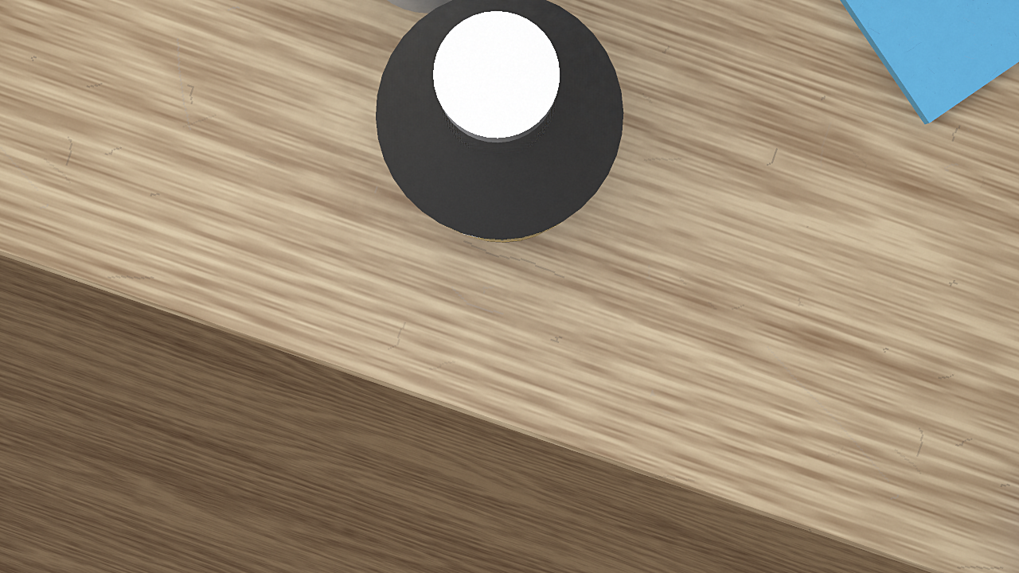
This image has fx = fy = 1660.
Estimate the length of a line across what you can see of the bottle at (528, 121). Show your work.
Physical size ≈ 7.5 cm
Edges: (376, 121), (622, 121)
Size in the image = 622 - 376 = 246 px
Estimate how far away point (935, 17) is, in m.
0.686
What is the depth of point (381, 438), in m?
1.616
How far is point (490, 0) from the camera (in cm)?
49.9
